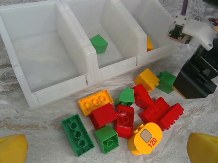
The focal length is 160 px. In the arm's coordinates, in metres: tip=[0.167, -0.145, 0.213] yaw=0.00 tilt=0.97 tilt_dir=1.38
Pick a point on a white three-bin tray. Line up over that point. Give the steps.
White three-bin tray: at (59, 88)
Where the gripper would land: (75, 160)
Error right in the image: about -0.040 m
Error up in the image: about 0.107 m
Image right, in the arm's axes = (cos(yaw), sin(yaw)) = (cos(0.00), sin(0.00)) = (1.000, 0.000)
Image up, in the arm's axes = (-sin(yaw), cos(yaw)) = (0.000, 1.000)
Move = error right * image right + error up * image up = -0.040 * (1.000, 0.000) + 0.107 * (0.000, 1.000) = (-0.040, 0.107) m
Goal = tip + move = (0.167, -0.145) + (-0.040, 0.107) = (0.127, -0.038) m
Distance to move = sqrt((-0.040)^2 + 0.107^2) = 0.114 m
Lined up before moving (within 0.02 m)? 0.114 >= 0.02, so no
